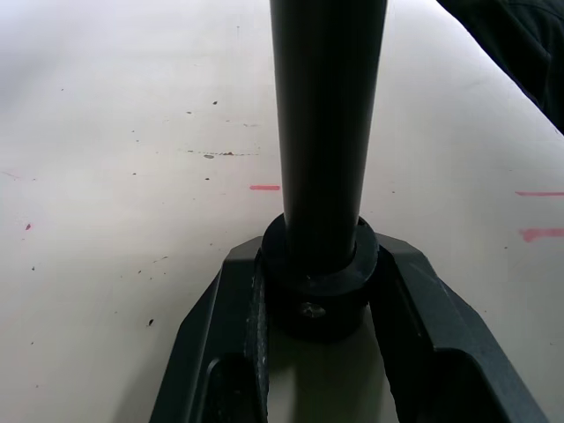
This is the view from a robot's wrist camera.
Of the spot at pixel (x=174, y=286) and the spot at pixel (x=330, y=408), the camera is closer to the spot at pixel (x=330, y=408).
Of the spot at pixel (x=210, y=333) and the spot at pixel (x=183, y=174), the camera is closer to the spot at pixel (x=210, y=333).
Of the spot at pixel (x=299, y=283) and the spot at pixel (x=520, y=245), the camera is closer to the spot at pixel (x=299, y=283).
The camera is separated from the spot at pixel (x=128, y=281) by 4.1 in.
